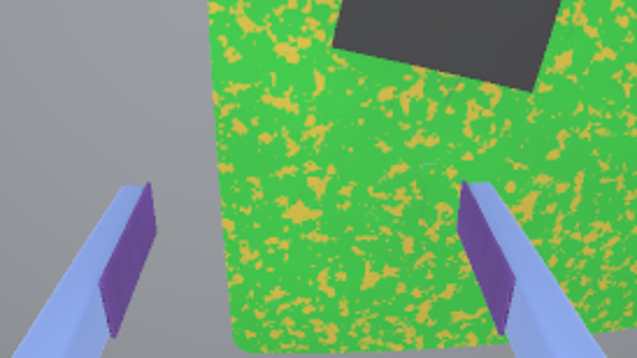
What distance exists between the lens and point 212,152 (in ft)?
0.75

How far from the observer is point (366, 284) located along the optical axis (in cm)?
25.7

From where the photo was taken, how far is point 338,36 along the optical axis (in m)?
0.21

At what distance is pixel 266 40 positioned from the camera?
0.684 ft

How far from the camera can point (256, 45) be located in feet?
0.69

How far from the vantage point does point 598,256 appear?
0.841ft

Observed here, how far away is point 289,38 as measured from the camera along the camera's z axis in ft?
0.68

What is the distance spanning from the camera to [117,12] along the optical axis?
7.95 inches
